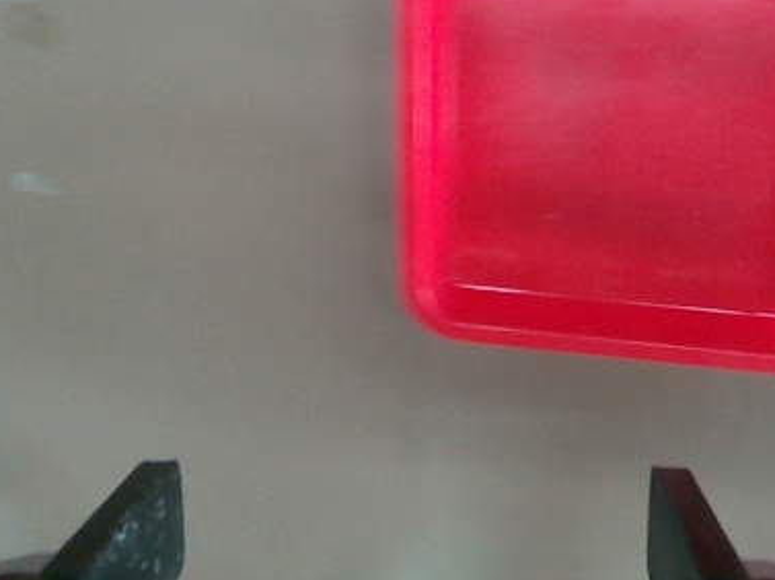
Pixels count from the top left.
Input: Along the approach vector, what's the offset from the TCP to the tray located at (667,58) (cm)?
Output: 30.7 centimetres
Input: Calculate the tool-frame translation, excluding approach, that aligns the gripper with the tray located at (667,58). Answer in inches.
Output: Right 4.9 inches and up 4.1 inches
